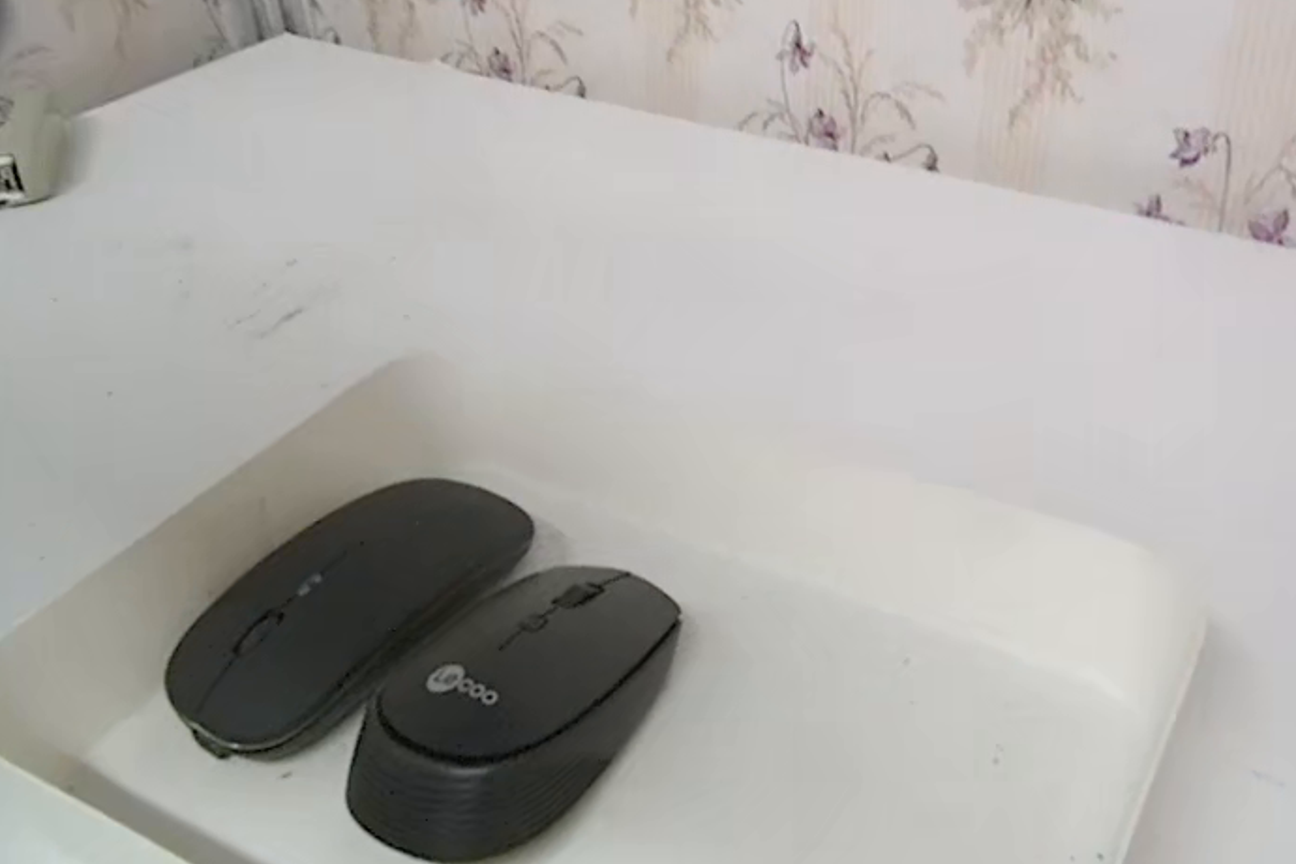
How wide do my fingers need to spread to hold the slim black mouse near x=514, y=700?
0.055 m
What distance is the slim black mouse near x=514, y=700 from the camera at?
0.316 m
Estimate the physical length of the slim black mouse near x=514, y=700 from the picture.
0.092 m
